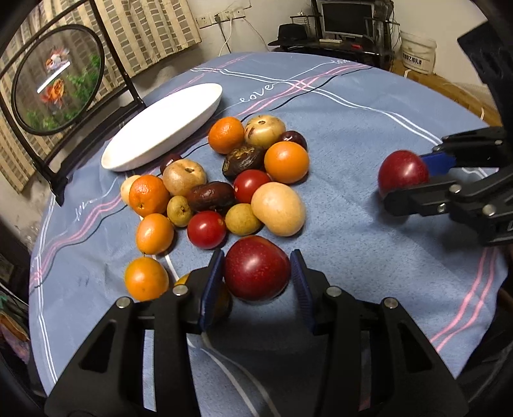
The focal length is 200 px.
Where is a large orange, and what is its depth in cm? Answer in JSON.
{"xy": [285, 161], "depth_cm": 15.8}
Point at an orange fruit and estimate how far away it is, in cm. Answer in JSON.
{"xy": [147, 280], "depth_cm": 12.1}
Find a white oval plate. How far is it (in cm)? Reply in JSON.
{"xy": [172, 119], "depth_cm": 33.7}
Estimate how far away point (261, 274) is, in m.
0.102
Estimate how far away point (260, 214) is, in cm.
13.1
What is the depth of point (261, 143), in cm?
19.9
